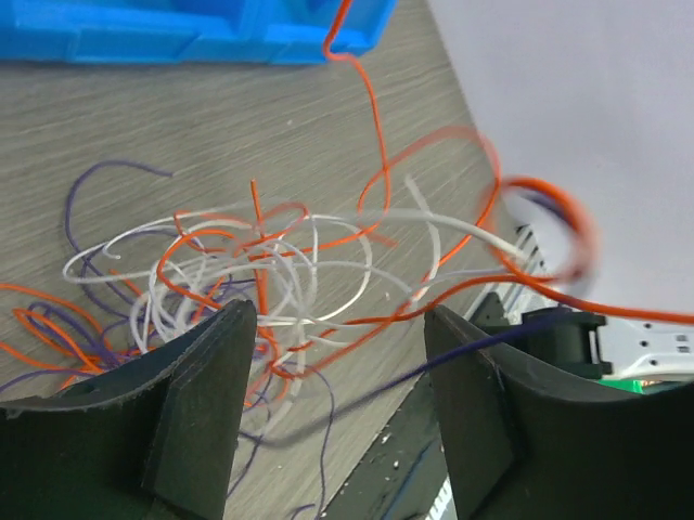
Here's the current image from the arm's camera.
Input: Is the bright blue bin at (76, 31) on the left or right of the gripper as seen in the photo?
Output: Left, judging by the image.
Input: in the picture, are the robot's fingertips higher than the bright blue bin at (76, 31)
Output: No.
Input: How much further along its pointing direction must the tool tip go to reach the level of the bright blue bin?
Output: About 5.9 inches.
